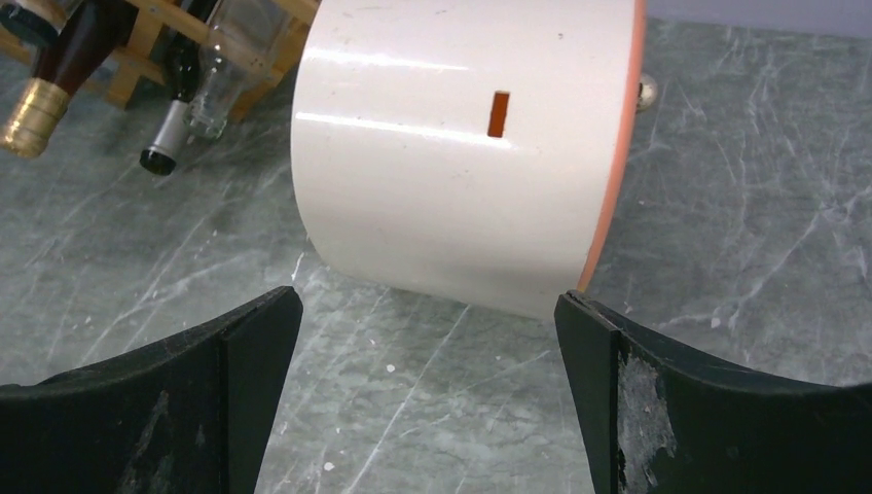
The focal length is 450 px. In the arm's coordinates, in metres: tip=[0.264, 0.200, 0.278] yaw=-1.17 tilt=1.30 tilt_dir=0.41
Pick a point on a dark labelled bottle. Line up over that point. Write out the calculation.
Dark labelled bottle: pixel (98, 28)
Where the gripper would land: (457, 394)
Gap right in the image ≈ -0.311 m
Gap up in the image ≈ 0.296 m
Image right, in the arm's axes = (cos(yaw), sin(yaw)) = (cos(-1.17), sin(-1.17)) = (0.390, -0.921)
Image up, in the arm's axes = (-sin(yaw), cos(yaw)) = (0.921, 0.390)
Move = gap right · image right + gap up · image up = -0.311 · (0.390, -0.921) + 0.296 · (0.921, 0.390) = (0.151, 0.402) m
New position = tip + move = (0.264, 0.200) + (0.151, 0.402) = (0.415, 0.602) m
Distance to move = √(0.151² + 0.402²) = 0.429 m
Lined up already (within 0.02 m)? 0.429 ≥ 0.02, so no
